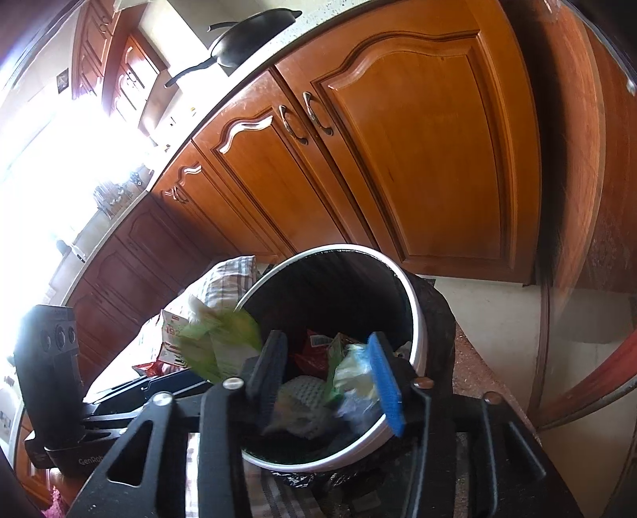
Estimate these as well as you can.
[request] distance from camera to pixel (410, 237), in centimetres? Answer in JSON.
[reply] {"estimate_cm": 61.4}
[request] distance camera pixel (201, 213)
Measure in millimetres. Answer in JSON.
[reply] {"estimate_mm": 1086}
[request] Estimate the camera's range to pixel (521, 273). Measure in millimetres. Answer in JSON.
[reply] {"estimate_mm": 486}
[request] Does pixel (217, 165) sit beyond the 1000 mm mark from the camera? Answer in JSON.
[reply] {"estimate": false}
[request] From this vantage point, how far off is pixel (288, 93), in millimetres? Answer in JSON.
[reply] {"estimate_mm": 414}
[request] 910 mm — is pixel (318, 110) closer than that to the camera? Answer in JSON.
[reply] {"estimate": true}
